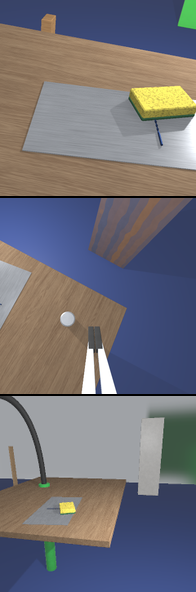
Given the can at <67, 319> and the surface at <142, 346>, return the one farther from the camera.
surface at <142, 346>

Calculate the distance from the surface at <68, 262> to the can at <67, 319>. Measure in metres. Number only.
1.20

What's the depth of the surface at <58, 237> in this frame? Measure in metres. Number only.
1.46

the camera and the surface at <165, 293> more than 1 metre apart?
Yes.

Quick one: depth of the surface at <133, 376>? Measure in metres. Number only.
1.28

Give the depth of the surface at <79, 217> relative to the camera. Measure in metres. Number only.
1.63

